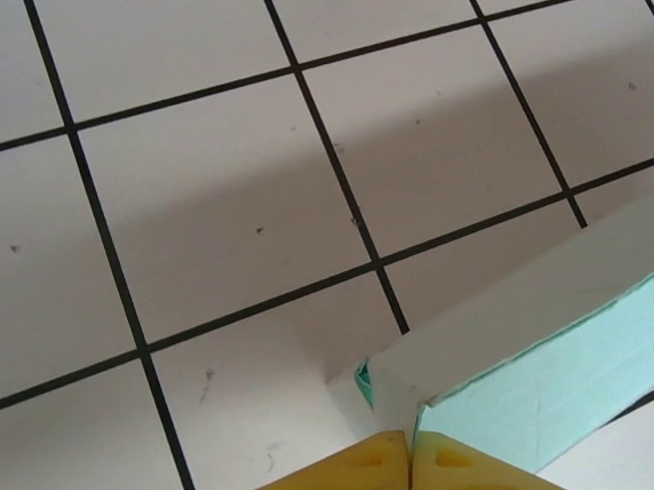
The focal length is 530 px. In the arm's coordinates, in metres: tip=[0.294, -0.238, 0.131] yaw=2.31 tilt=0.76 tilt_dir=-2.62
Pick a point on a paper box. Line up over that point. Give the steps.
Paper box: pixel (615, 333)
Where the gripper would land: (341, 436)
Offset right in the image ≈ 0.054 m
Offset up in the image ≈ 0.027 m
Image right, in the arm's axes = (cos(yaw), sin(yaw)) = (cos(2.31), sin(2.31)) = (-0.674, 0.739)
Image up, in the arm's axes = (-sin(yaw), cos(yaw)) = (-0.739, -0.674)
Move = offset right × image right + offset up × image up = 0.054 × (-0.674, 0.739) + 0.027 × (-0.739, -0.674) = (-0.056, 0.022) m
Target = tip + move = (0.294, -0.238) + (-0.056, 0.022) = (0.238, -0.216) m
Length of the move = √((-0.056)² + 0.022²) = 0.060 m
Lined up already (within 0.02 m)? 0.060 ≥ 0.02, so no
